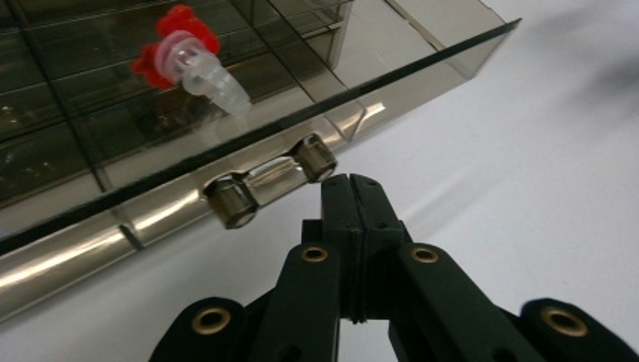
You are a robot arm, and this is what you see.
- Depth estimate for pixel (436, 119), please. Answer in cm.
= 23
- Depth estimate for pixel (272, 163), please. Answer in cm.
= 9
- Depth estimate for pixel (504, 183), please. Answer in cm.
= 21
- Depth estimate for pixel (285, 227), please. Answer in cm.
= 17
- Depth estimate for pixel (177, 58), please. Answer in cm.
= 10
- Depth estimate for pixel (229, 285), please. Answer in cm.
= 15
